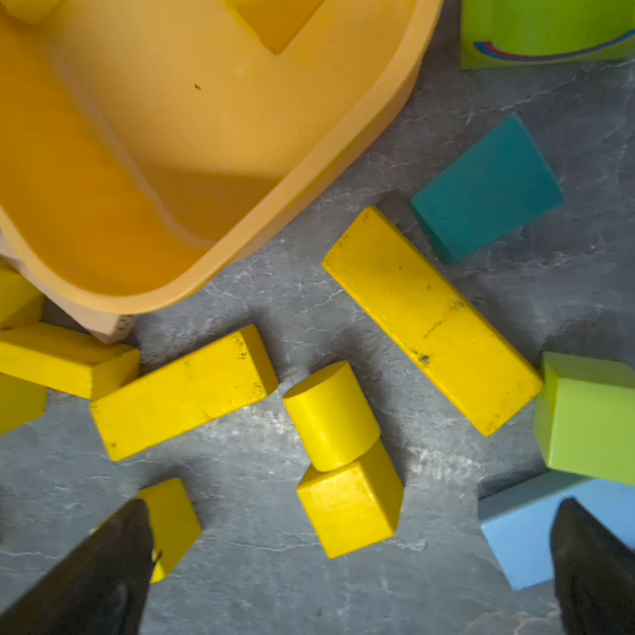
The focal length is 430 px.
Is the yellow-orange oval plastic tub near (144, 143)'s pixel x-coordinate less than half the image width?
yes
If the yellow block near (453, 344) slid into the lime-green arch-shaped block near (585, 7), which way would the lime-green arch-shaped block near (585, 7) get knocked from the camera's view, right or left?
right
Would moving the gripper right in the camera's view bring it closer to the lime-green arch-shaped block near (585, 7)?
yes
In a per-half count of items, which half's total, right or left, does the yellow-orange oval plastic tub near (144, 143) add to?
left
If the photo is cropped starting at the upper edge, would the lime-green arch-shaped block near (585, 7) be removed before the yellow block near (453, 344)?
yes
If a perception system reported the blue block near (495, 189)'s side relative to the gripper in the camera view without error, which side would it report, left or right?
right
